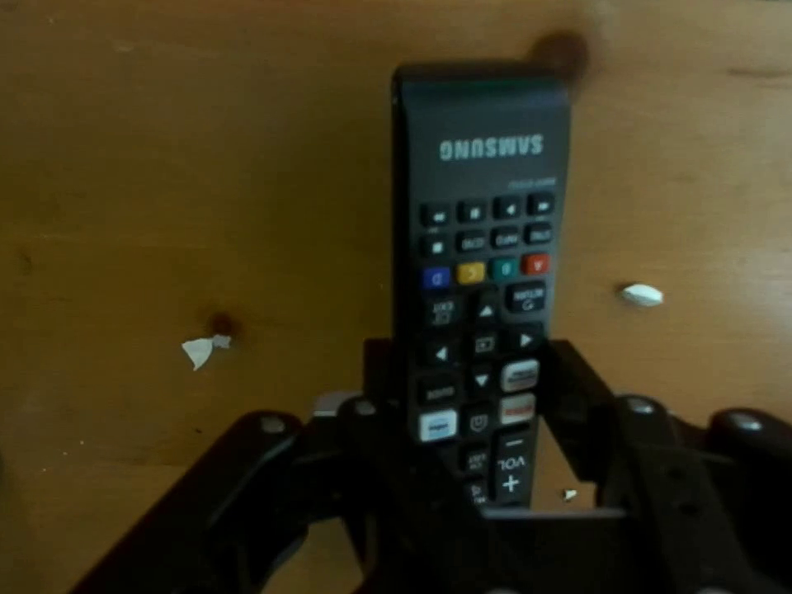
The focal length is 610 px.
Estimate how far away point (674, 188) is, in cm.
17.9
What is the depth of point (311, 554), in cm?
22.0
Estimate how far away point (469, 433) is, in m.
0.156
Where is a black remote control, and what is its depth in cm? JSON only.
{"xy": [483, 110], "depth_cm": 12.7}
